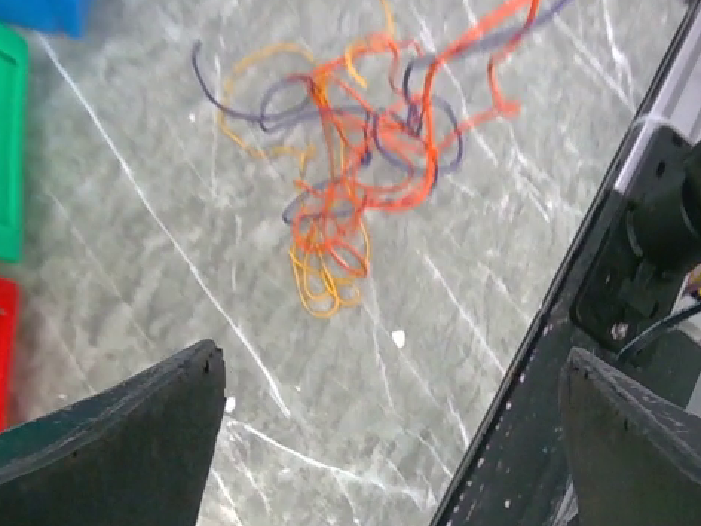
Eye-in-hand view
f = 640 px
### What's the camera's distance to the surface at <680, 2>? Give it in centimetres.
Approx. 56.3cm.

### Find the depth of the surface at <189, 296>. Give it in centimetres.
Approx. 36.7cm.

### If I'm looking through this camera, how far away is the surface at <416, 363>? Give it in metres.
Approx. 0.391m.

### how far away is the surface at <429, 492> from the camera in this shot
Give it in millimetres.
Approx. 369mm.

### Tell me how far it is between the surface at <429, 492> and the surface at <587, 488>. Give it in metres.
Approx. 0.268m.

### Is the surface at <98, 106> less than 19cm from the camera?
No.

